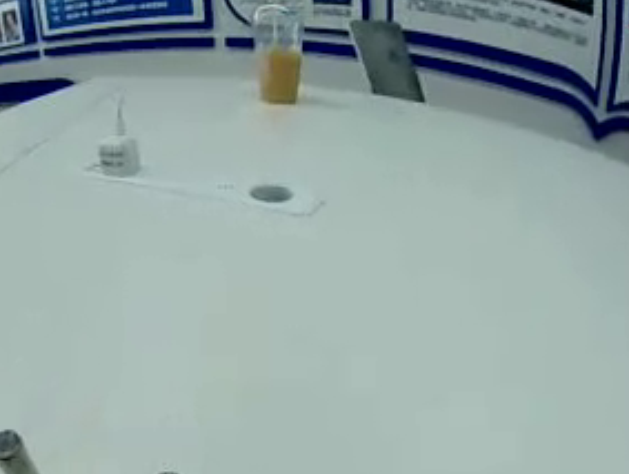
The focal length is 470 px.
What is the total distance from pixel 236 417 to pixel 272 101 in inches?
26.03

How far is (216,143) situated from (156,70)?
2055 mm

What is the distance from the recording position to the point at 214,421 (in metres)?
0.206

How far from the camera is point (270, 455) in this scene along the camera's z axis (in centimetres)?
19.4

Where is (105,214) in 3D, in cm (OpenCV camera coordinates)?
(-18.4, -2.3, 38.8)

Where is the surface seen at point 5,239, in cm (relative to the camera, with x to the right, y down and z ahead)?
(-26.2, -0.5, 33.8)

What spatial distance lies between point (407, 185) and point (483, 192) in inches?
3.74

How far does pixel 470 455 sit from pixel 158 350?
17.7cm

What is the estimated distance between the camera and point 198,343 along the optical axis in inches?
9.97

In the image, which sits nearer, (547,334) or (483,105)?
(547,334)

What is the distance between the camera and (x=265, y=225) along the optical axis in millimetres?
387

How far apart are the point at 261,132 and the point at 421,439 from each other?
1.627ft

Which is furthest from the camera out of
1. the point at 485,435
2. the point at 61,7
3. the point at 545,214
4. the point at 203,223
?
the point at 61,7

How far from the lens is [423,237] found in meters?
0.399

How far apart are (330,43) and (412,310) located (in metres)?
1.965

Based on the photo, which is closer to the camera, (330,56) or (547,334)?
(547,334)

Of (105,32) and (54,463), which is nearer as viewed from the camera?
(54,463)

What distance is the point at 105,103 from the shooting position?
79.6 cm

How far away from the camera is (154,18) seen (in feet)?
7.173

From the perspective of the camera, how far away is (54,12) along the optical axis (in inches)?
90.18

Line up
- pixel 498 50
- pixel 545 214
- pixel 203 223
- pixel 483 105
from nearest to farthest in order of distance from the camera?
pixel 203 223 → pixel 545 214 → pixel 498 50 → pixel 483 105

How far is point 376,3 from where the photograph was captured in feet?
6.156

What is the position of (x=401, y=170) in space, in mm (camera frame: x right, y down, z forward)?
(104, -79, 544)
